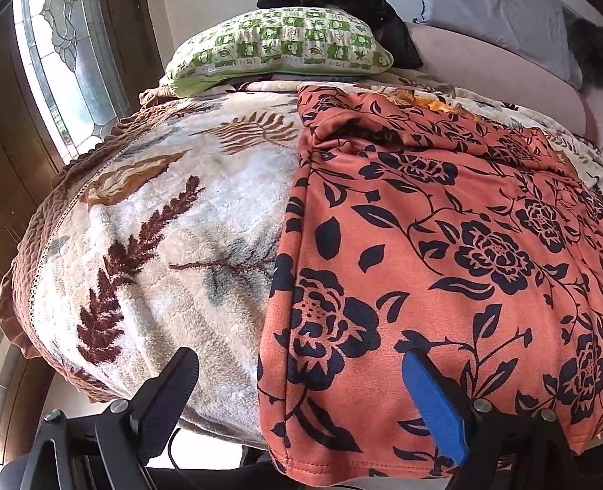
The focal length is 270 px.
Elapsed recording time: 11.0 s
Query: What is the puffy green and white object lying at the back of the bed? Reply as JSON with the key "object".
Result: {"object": "pillow"}
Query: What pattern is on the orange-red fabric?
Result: It has a dark pattern of flowers, leaves and curling stems.
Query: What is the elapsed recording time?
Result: The elapsed recording time is 11.0 s.
Query: The green-and-white patterned pillow located at <281, 46> and pixel <437, 211>: which one is nearer to the camera?
Result: The nearer one is pixel <437, 211>.
Query: Estimate depth: pixel <345, 418>. In inches, please. Roughly is fine.
Result: Somewhere near 5 inches.
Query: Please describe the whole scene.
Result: A bed is covered with a fluffy cream blanket decorated with leaves, and an orange-red floral fabric is laid over part of it. Pillows or cushions sit at the far end, and a window with decorative glass is on the left. Two dark gripper parts reach in from the bottom, one with a blue pad.
